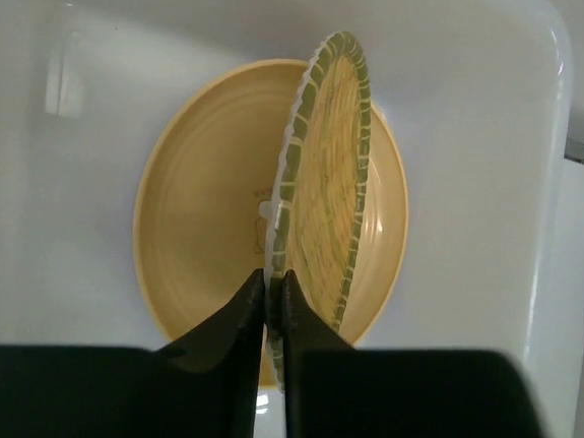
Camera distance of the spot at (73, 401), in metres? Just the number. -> 0.031
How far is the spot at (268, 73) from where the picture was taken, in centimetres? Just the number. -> 22.5
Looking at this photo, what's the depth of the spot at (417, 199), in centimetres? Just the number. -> 30.7
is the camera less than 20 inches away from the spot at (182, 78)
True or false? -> true
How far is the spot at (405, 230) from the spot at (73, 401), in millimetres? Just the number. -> 287
